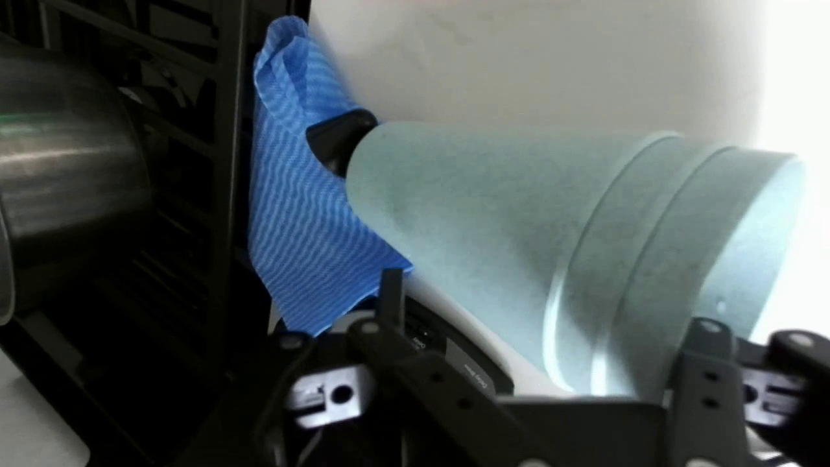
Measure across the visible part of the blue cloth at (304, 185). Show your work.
Real size ≈ 14.5 cm
Edge pixels: (260, 52), (347, 311)
Apparent size = sqrt((347 - 260)^2 + (311 - 52)^2) = 273 px
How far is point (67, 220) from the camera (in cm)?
29.6
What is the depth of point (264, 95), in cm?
26.0
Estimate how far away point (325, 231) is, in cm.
28.2
